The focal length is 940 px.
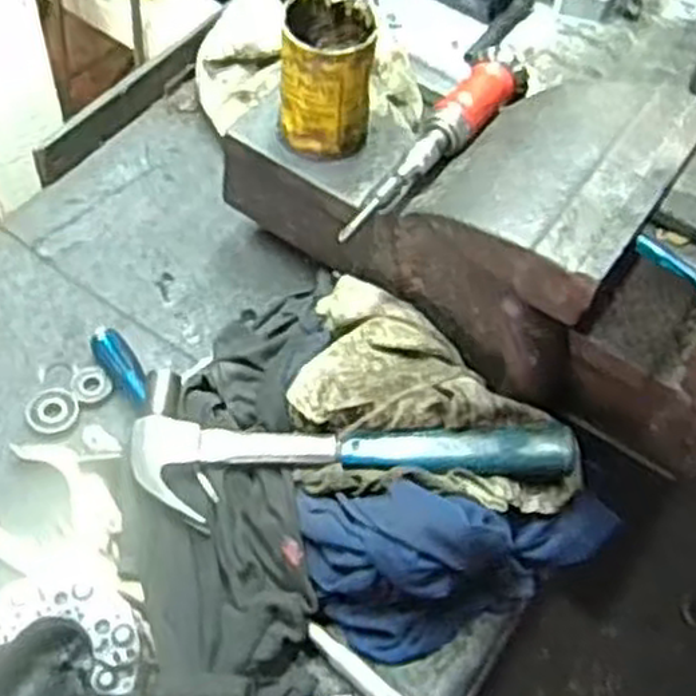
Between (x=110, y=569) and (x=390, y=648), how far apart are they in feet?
0.696

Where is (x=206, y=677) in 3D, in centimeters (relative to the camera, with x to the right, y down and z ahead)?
(-9.4, 21.7, 63.9)

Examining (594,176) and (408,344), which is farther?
(408,344)

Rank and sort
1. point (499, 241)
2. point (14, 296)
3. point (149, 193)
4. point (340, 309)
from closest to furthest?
1. point (499, 241)
2. point (340, 309)
3. point (14, 296)
4. point (149, 193)

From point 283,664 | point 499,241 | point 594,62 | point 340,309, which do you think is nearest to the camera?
point 499,241

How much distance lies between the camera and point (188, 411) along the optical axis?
74.9 cm

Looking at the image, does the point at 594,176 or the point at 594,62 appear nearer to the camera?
the point at 594,176

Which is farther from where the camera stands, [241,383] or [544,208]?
[241,383]

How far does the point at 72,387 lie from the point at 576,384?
1.365 feet

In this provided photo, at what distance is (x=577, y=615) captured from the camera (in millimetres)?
1606

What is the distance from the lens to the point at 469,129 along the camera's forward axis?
70.9 cm

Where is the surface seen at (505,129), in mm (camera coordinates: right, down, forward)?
(120, -167, 712)

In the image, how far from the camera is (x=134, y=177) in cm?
94.7

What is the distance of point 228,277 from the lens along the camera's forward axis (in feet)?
2.926

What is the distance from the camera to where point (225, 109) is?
96.9cm

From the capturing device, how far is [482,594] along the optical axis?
736mm

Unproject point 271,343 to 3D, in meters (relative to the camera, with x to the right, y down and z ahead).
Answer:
(-0.062, -0.004, 0.761)

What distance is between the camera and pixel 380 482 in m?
0.709

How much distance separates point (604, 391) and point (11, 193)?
0.698 meters

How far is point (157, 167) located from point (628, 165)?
1.688 feet

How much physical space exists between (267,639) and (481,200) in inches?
13.30

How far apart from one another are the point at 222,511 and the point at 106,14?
0.779 m

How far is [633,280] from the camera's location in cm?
72.5
